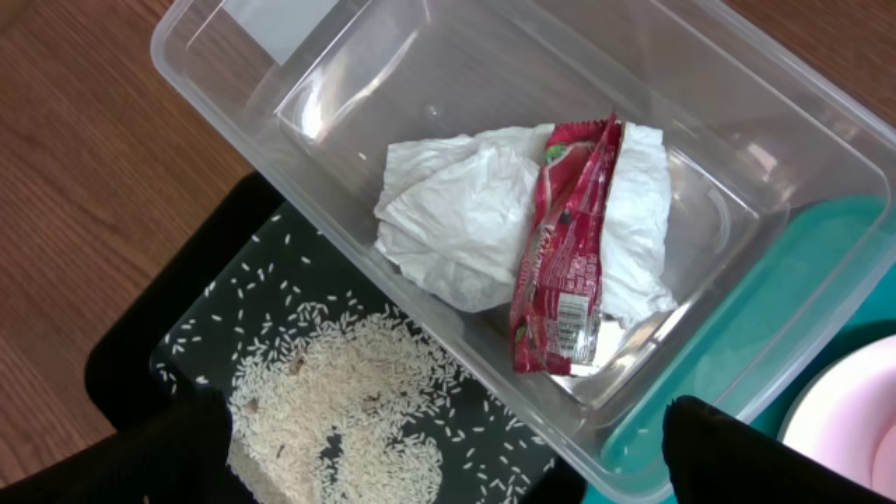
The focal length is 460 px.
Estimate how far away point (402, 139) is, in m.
0.307
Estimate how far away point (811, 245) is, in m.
0.266
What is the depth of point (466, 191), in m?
0.240
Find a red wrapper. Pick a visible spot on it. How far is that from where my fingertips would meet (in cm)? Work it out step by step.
Where the fingertips would meet: pixel (444, 413), depth ≈ 9.5 cm
Red wrapper: pixel (555, 319), depth ≈ 23.8 cm
Forward = object depth − fingertip depth = 23.8 − 9.5 = 14.3 cm
Right of the fingertips ≈ 5.6 cm
Down from the fingertips ≈ 0.1 cm
Total distance = √(forward² + right² + down²) = √(14.3² + 5.6² + 0.1²) = 15.4 cm
